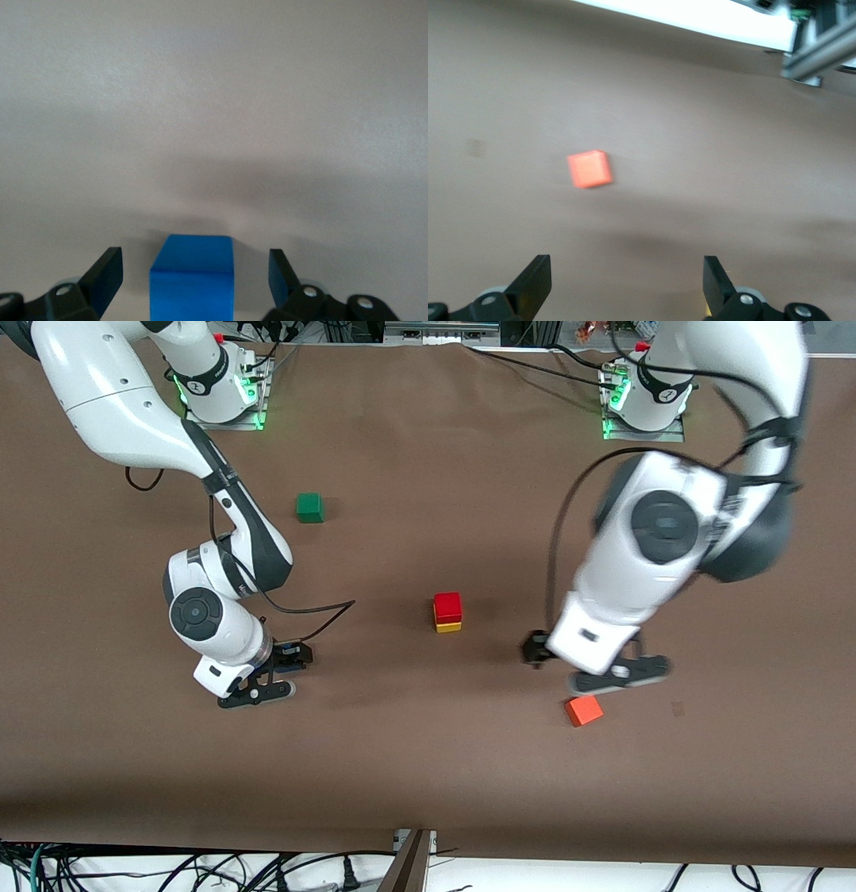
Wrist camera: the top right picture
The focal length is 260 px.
**Question:** Would you say the orange cube at (588,169) is less than 0.14 m from the gripper's fingertips?
a) No
b) Yes
**Answer:** a

